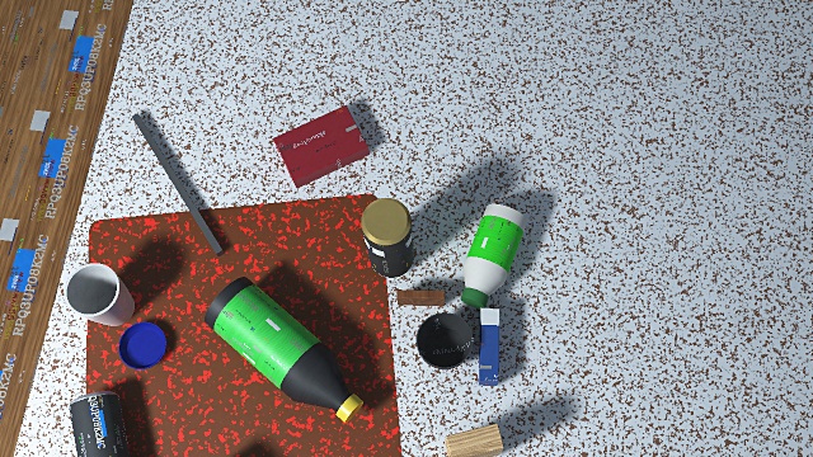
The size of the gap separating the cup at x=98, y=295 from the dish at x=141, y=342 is 0.4 inches.
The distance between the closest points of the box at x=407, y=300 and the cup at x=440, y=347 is 0.8 inches.
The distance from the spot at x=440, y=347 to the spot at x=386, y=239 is 6.5 inches.
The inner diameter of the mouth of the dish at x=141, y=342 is 2.1 inches.
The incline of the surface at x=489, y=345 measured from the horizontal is 0 degrees.
